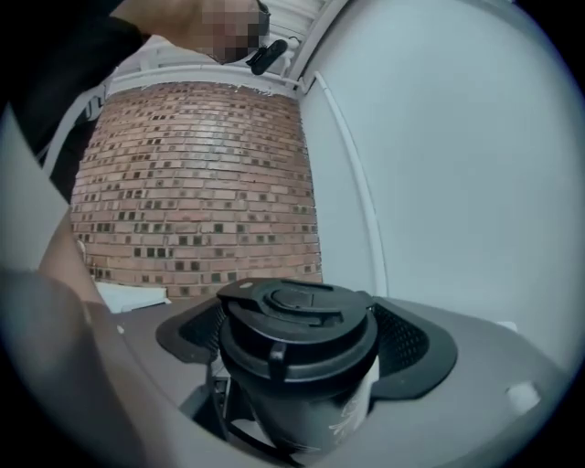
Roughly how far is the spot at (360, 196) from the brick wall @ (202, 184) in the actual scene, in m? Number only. 0.763
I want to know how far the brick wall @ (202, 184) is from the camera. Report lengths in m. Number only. 0.625
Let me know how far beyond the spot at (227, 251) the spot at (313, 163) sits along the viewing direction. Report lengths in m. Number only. 0.259
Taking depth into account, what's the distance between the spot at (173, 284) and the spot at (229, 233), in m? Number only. 0.369
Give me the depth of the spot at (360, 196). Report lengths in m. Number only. 0.521
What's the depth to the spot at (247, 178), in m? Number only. 0.731
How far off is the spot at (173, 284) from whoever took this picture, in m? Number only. 0.489
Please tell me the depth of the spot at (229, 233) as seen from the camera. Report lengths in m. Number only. 0.643
